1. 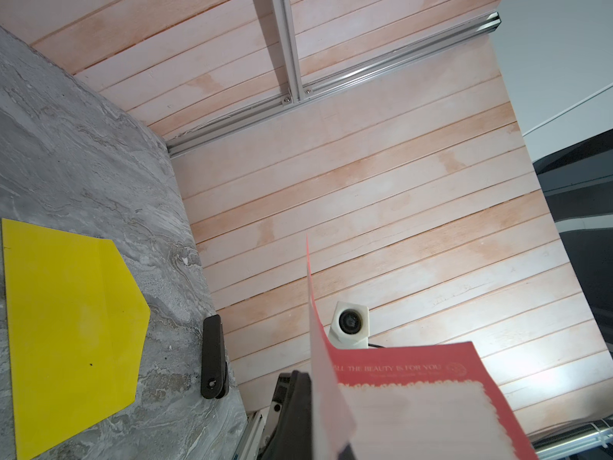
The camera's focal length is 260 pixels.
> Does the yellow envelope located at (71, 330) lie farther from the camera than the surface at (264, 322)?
no
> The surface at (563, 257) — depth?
~69.1 centimetres
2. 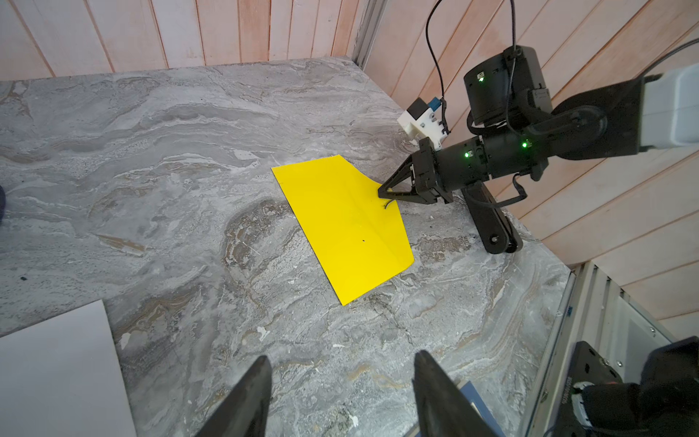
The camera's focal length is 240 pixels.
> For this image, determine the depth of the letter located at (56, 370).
~19.6 centimetres
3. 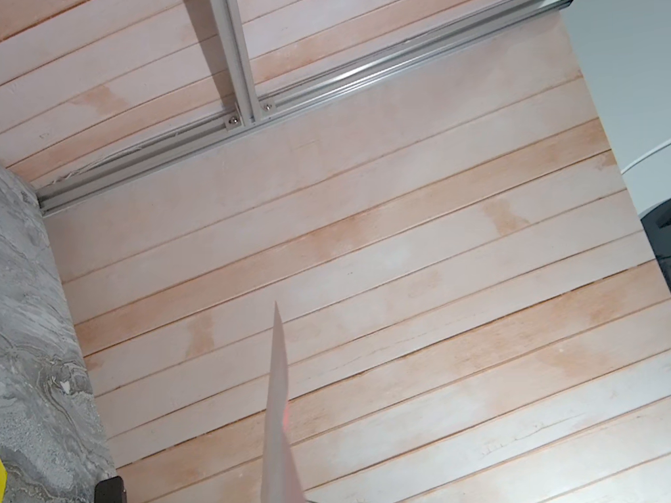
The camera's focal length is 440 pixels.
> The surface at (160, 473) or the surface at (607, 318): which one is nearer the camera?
the surface at (160, 473)
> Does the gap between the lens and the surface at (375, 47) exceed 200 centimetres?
no
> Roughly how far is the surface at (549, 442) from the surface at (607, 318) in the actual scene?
~21.7 centimetres
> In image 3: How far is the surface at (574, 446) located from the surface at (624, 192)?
~41.2 centimetres
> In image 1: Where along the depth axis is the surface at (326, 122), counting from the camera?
~74.7 centimetres
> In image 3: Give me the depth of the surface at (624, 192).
~83.6 centimetres
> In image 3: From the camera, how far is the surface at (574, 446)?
~74.3 centimetres
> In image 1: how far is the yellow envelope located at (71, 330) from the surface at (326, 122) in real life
~68.1 centimetres
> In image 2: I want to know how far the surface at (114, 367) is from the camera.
~20.8 centimetres
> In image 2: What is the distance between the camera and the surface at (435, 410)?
~7.3 centimetres
